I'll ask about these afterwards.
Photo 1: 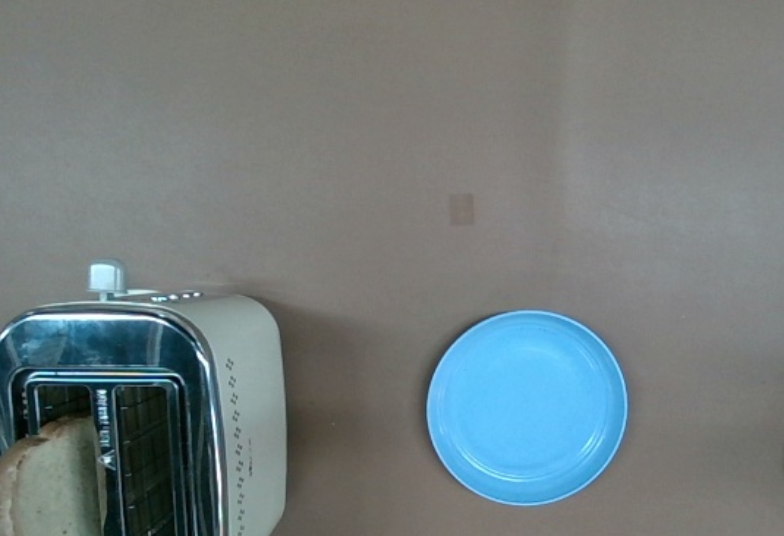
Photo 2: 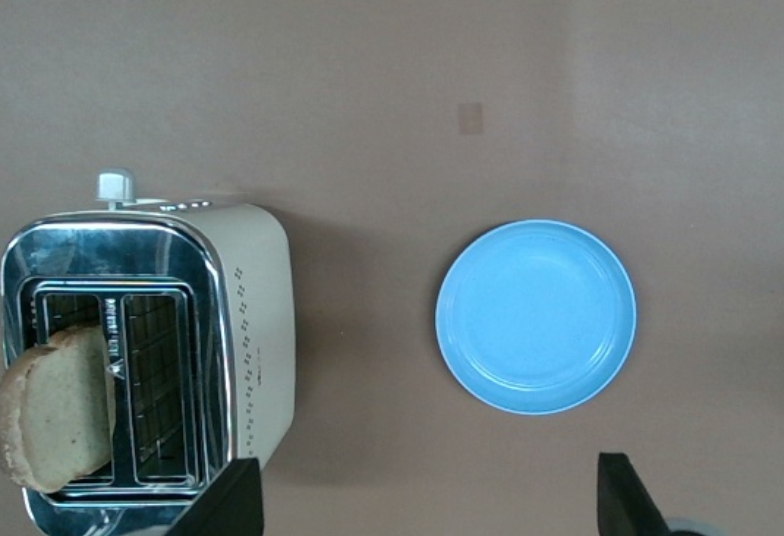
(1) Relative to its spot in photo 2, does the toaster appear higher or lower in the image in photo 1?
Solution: Lower.
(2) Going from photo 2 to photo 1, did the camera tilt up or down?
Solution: Up.
